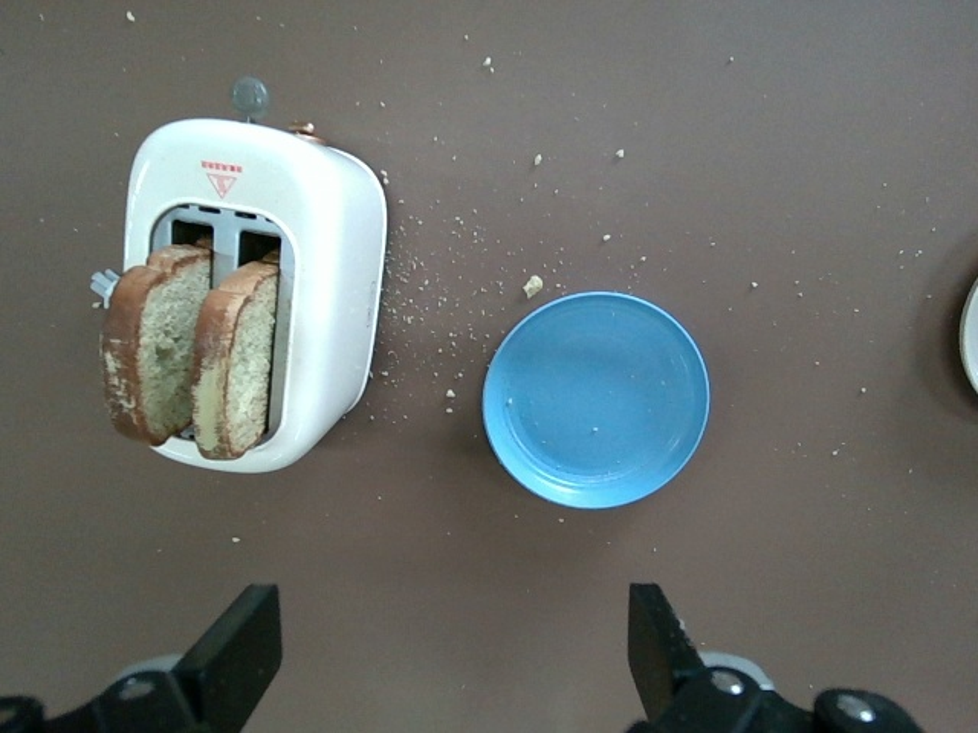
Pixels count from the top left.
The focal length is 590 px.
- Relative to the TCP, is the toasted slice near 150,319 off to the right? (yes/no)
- no
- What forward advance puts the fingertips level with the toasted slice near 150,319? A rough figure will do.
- 15 cm
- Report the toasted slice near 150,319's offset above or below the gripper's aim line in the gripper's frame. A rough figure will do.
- 8 cm up
